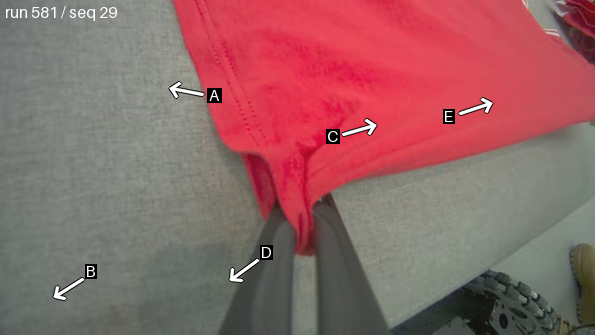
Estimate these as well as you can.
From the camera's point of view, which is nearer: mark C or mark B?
Mark B

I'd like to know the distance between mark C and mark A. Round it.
11 centimetres

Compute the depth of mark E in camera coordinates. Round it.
17 centimetres

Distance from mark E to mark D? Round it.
22 centimetres

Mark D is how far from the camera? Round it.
10 centimetres

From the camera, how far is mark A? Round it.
11 centimetres

